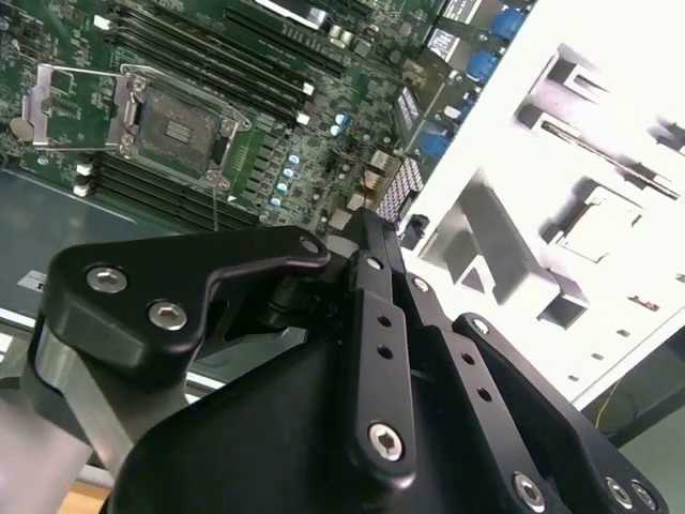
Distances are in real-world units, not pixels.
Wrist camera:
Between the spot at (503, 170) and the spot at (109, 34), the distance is 31.6 centimeters.
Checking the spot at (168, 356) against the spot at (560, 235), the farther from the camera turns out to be the spot at (560, 235).
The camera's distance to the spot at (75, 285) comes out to 6.7 centimeters.
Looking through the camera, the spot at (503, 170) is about 35.6 centimeters away.
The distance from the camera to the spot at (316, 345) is 8.9 centimeters.
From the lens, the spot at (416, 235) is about 20.8 centimeters away.
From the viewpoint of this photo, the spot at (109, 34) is 29.0 centimeters away.
